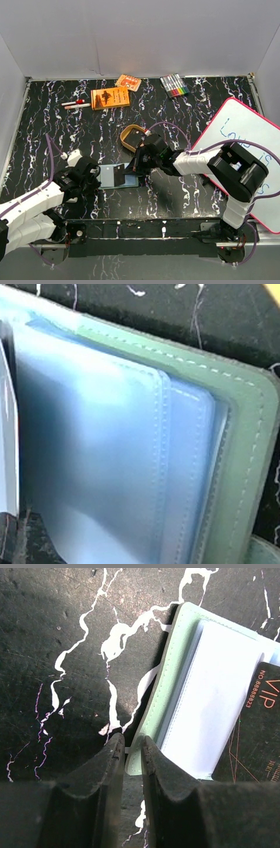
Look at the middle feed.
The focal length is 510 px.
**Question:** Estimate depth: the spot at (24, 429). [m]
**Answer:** About 0.164m.

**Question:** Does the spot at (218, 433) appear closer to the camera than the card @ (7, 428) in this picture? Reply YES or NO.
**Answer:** YES.

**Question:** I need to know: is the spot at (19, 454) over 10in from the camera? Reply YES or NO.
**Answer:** NO.

